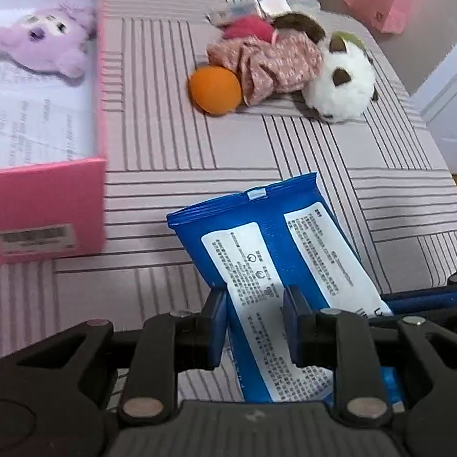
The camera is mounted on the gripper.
Input: right or left: where does the orange ball have to go to get to the purple plush?
Output: left
Input: Is the width of the orange ball small enough for fingers that open to 0.72 inches? (yes/no)
Output: no
